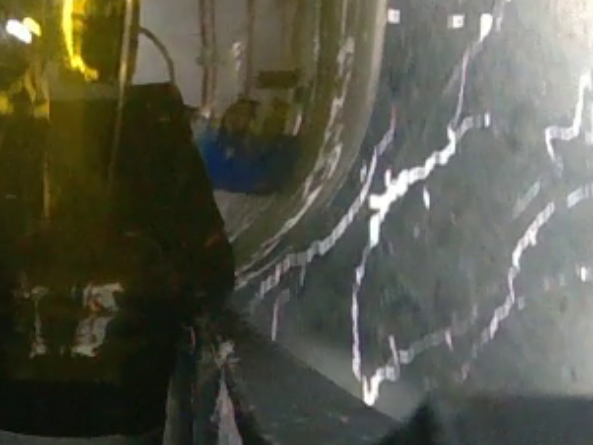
How far from the camera would you say point x=205, y=243 is? In inches, please. Use a full sentence.

The distance from the camera to point x=205, y=243 is 4.0 inches.

If I'm looking through this camera, how far away is point x=233, y=172? In inches, please. Use a full sentence.

In this image, the depth of point x=233, y=172 is roughly 3.8 inches.

How far away from the viewer does point x=156, y=160 sit? In inches, please. Use a full sentence.

Looking through the camera, point x=156, y=160 is about 3.6 inches away.

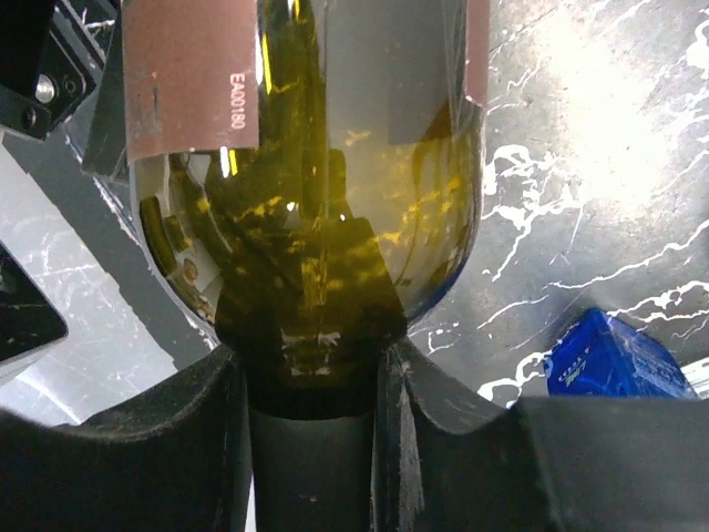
How far from the camera would you say point x=374, y=91 is? In inches, please. Use a full sentence.

The distance from the camera to point x=374, y=91 is 3.4 inches.

If I'm looking through this camera, how far away is point x=688, y=280? In inches, please. Use a full sentence.

In this image, the depth of point x=688, y=280 is roughly 12.0 inches.

How far away from the viewer does point x=197, y=32 sit? In inches, please. Use a full sentence.

Looking through the camera, point x=197, y=32 is about 3.4 inches away.

